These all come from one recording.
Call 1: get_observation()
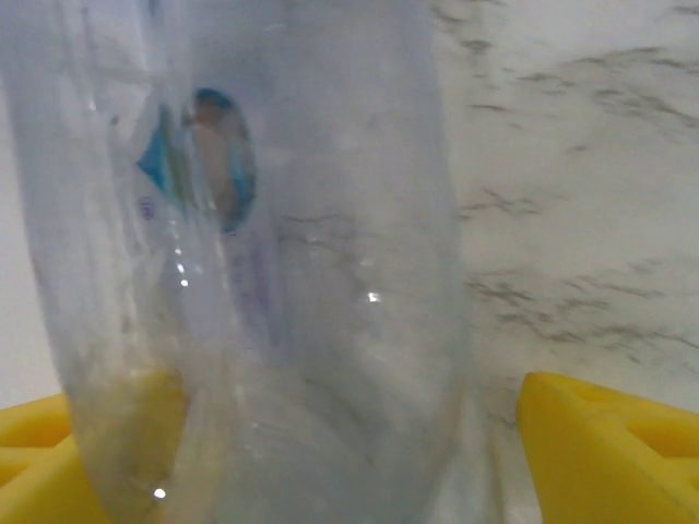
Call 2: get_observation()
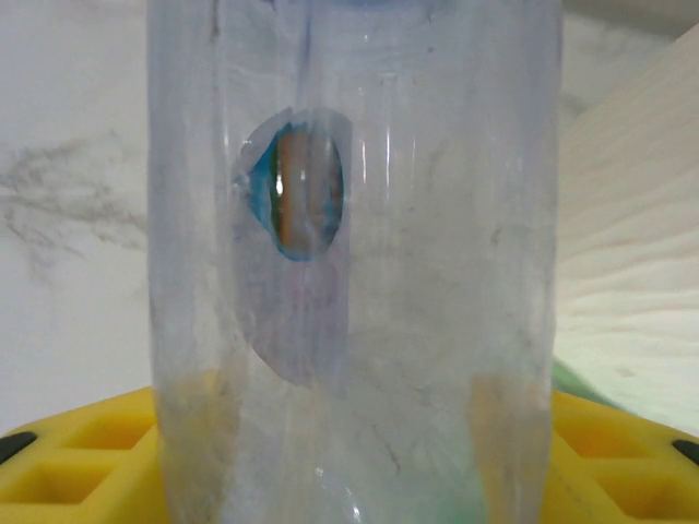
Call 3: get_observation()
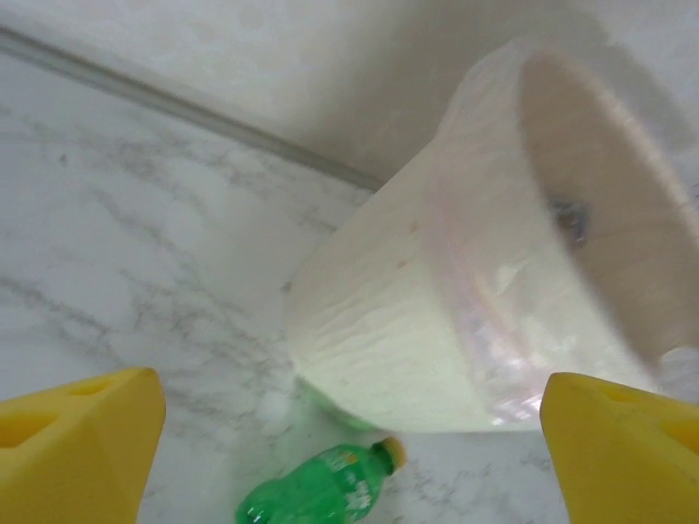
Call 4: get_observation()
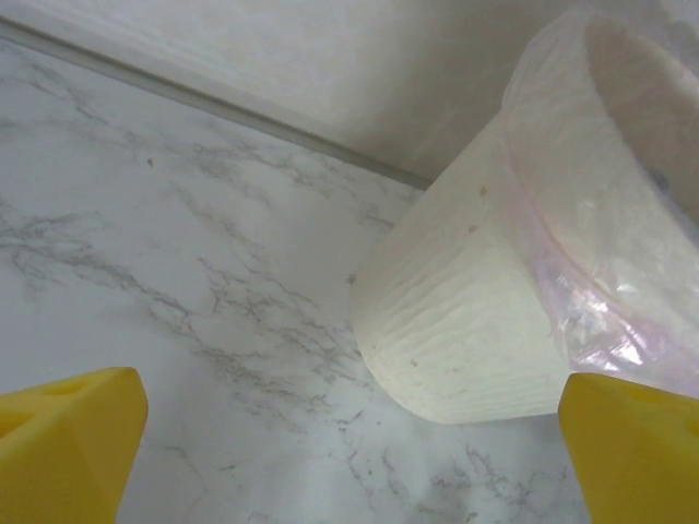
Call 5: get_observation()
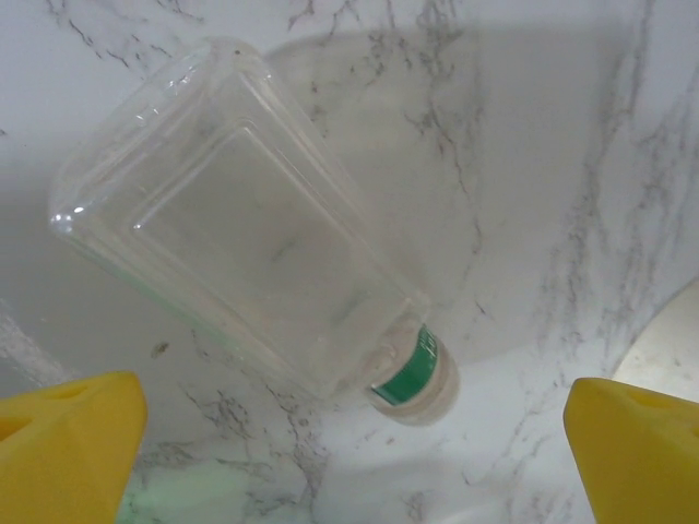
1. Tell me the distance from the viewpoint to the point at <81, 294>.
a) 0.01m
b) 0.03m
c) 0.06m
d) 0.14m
d
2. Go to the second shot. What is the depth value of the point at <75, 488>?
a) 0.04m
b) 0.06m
b
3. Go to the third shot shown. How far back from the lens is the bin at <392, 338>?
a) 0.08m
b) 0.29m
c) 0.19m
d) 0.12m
b
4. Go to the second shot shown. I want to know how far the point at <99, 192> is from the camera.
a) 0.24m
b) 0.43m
a
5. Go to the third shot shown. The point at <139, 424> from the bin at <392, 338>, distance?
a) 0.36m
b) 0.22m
b
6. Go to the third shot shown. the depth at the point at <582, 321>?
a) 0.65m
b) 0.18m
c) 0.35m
b
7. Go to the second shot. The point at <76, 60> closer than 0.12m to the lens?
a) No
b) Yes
a
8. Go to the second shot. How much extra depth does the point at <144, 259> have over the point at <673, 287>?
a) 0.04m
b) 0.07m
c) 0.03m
b
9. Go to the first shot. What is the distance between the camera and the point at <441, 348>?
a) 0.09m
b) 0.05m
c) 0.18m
a
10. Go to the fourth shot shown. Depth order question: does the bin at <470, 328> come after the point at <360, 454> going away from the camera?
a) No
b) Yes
a
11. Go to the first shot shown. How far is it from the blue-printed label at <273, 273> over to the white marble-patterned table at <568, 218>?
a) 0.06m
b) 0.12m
a
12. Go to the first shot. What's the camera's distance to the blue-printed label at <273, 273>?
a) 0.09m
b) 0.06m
a
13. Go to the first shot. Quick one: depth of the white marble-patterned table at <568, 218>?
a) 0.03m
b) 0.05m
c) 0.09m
c
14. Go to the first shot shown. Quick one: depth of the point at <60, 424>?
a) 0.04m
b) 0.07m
b
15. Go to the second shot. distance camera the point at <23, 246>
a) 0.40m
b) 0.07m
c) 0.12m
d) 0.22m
d
